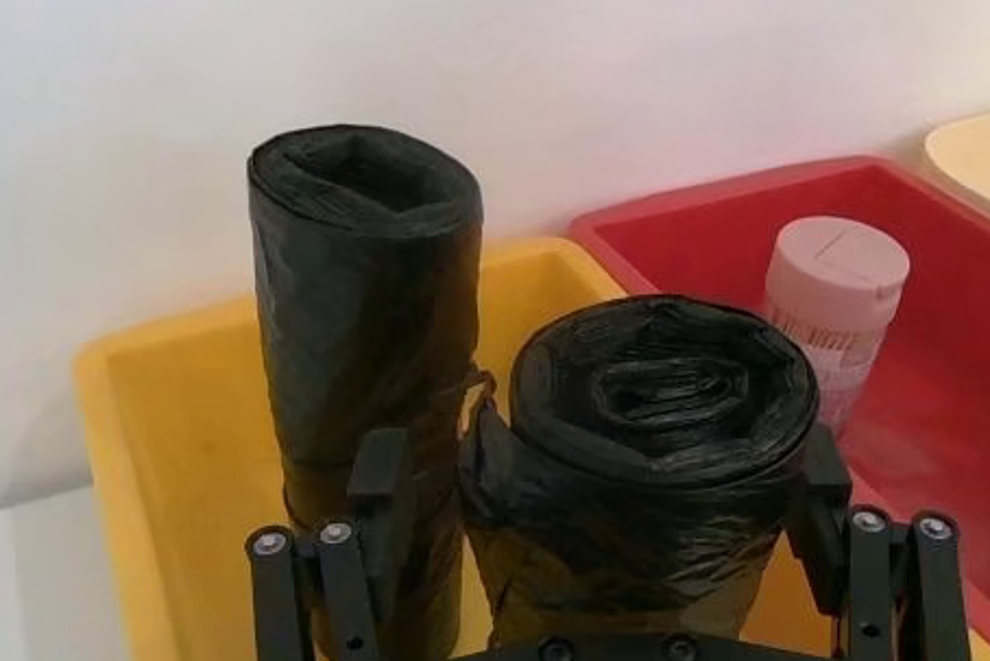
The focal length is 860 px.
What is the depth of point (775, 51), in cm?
37.6
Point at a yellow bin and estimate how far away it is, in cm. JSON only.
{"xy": [173, 398], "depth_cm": 27.7}
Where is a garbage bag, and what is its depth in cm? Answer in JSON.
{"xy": [624, 507], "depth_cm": 11.3}
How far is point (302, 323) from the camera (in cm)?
16.7
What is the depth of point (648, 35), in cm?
34.1
